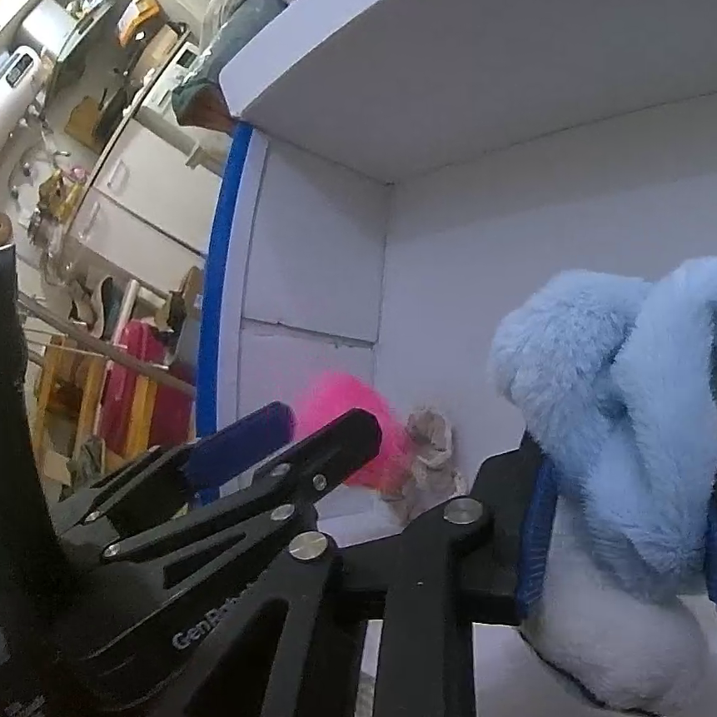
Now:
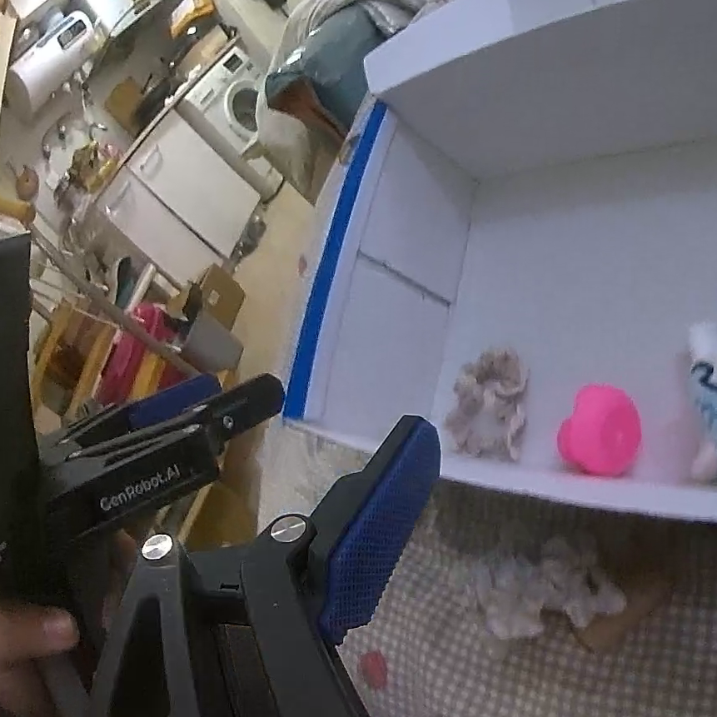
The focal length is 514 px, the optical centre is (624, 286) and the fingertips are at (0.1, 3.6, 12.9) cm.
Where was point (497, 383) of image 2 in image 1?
[422, 451]
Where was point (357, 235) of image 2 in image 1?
[237, 299]
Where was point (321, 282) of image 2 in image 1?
[205, 368]
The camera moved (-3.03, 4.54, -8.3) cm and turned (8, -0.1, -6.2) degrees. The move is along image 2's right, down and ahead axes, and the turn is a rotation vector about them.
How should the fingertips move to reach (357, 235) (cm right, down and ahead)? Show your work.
In image 1: (237, 299)
Lens distortion: too large to triangulate
Estimated depth: about 28.7 cm
Right of the camera: about -16.6 cm
Down from the camera: about -3.2 cm
Offset = (right, down, depth) - fingertips = (-16.6, -3.2, 28.7) - (0.1, 3.6, 12.9) = (-16.7, -6.8, 15.8) cm
Between the fingers? no
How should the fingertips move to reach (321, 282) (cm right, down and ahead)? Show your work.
In image 1: (205, 368)
Lens distortion: too large to triangulate
Estimated depth: about 26.2 cm
Right of the camera: about -17.7 cm
Down from the camera: about -0.2 cm
Offset = (right, down, depth) - fingertips = (-17.7, -0.2, 26.2) - (0.1, 3.6, 12.9) = (-17.8, -3.8, 13.3) cm
Between the fingers? no
